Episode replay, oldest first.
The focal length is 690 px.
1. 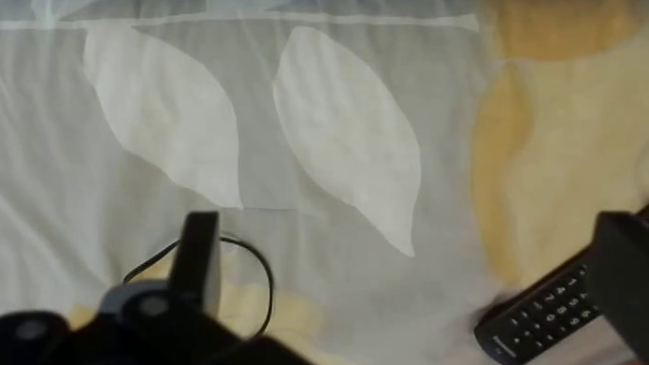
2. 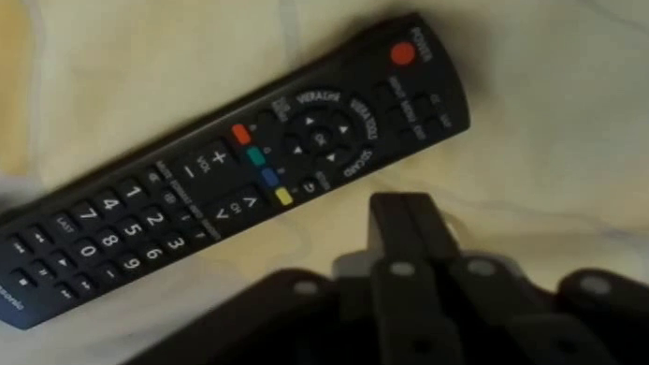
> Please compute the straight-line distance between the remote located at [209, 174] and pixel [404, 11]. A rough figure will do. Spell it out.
nine centimetres
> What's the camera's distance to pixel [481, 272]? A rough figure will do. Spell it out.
thirteen centimetres
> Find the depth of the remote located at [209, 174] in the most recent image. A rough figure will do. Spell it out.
twenty-five centimetres
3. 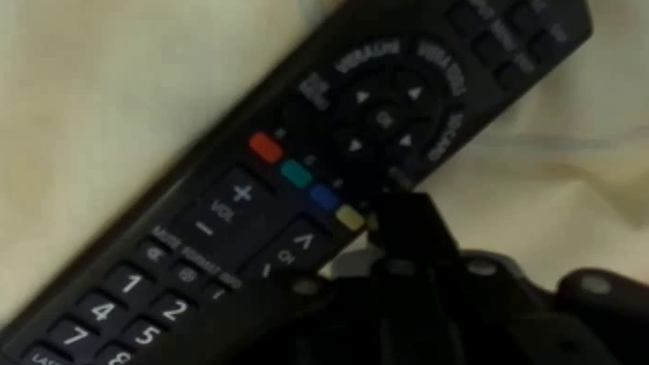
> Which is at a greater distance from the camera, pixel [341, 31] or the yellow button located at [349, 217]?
the yellow button located at [349, 217]
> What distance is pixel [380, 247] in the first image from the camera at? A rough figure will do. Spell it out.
fifty-five centimetres
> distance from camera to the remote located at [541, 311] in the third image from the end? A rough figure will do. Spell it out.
fifty-four centimetres
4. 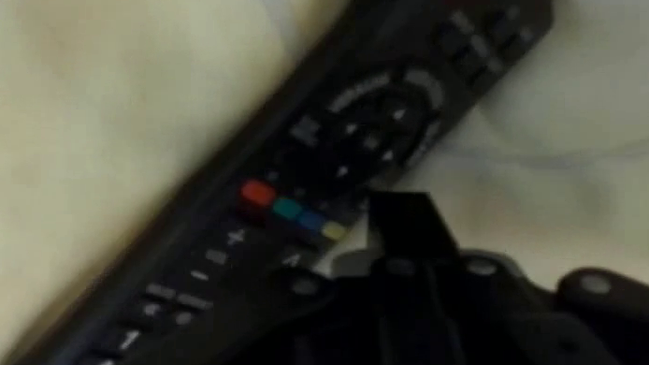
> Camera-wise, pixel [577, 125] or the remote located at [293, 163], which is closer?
the remote located at [293, 163]
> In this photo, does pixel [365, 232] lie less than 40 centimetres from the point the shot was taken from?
yep
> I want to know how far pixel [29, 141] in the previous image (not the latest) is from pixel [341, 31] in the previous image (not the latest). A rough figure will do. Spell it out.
seven centimetres
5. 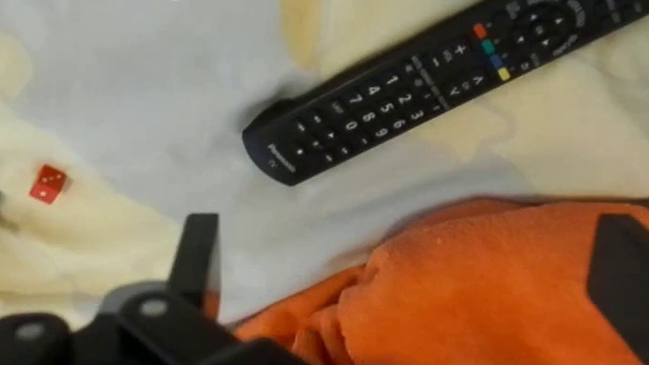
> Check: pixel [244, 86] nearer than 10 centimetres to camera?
nope
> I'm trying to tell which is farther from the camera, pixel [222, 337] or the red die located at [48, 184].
the red die located at [48, 184]
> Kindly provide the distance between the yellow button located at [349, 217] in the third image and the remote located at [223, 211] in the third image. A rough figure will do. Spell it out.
three centimetres
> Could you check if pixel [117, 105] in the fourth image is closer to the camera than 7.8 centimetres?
nope
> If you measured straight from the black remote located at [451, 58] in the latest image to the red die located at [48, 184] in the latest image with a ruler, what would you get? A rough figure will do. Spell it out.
twenty-four centimetres
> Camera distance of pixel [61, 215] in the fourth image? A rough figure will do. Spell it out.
fifteen centimetres
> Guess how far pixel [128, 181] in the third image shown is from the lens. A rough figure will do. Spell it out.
sixteen centimetres
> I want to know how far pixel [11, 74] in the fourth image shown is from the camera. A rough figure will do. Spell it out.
thirteen centimetres
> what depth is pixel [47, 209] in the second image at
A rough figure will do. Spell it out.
twenty-five centimetres
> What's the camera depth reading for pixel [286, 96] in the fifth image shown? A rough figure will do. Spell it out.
thirty-six centimetres
